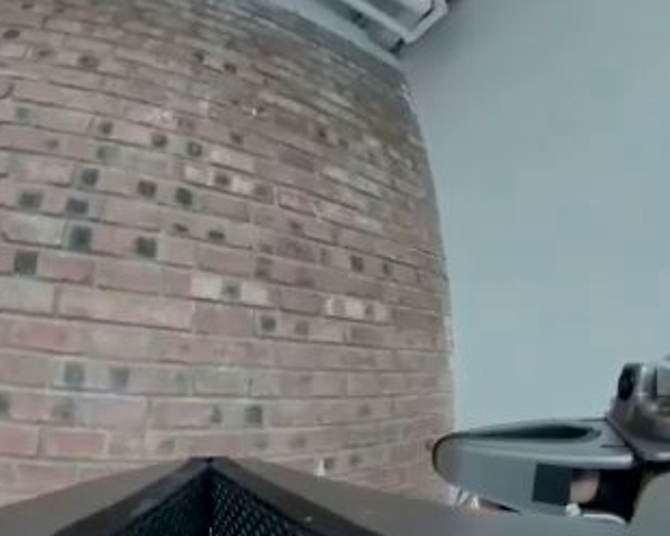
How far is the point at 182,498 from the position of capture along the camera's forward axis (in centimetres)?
6.8

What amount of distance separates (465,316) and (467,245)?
22.8cm

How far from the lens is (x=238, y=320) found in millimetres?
593

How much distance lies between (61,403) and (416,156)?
1270 millimetres

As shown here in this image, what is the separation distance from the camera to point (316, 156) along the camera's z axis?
86.4 cm

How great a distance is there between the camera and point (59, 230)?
40.8 cm

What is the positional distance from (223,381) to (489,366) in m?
0.81

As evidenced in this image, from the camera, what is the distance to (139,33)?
0.62 m

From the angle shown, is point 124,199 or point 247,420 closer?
point 124,199

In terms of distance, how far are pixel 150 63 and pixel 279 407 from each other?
2.677 feet

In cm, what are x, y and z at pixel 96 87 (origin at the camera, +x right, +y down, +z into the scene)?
(-45.1, -39.8, 51.2)

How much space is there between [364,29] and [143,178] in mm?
1303

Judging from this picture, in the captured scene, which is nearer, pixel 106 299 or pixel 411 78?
pixel 106 299

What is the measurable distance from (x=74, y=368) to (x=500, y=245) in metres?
1.15

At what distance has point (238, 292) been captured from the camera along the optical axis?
608mm

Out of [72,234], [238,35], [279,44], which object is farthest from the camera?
[279,44]

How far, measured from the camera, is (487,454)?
15.8 cm

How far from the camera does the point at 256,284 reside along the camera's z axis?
0.64 m

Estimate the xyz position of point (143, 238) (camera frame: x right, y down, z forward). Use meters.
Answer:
(-0.328, -0.059, 0.507)

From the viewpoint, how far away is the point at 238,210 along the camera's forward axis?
25.93 inches

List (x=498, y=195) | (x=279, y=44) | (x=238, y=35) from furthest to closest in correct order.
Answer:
(x=498, y=195)
(x=279, y=44)
(x=238, y=35)

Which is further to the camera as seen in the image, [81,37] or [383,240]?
[383,240]

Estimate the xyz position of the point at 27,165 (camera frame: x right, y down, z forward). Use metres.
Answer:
(-0.507, -0.203, 0.389)
